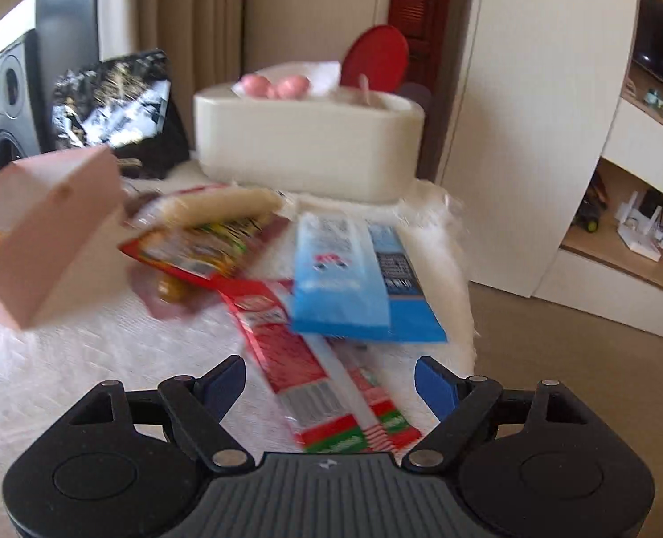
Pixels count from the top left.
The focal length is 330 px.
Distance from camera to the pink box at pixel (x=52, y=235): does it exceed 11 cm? Yes
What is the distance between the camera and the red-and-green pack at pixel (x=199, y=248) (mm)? I'd say 225 mm.
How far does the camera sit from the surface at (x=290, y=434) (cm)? 15.1 cm.
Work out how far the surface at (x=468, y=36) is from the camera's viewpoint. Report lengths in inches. I'd estimate 23.6 in.
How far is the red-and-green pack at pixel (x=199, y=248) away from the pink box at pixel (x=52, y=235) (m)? Estimated: 0.139 m.
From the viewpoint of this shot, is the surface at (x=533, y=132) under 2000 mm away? Yes
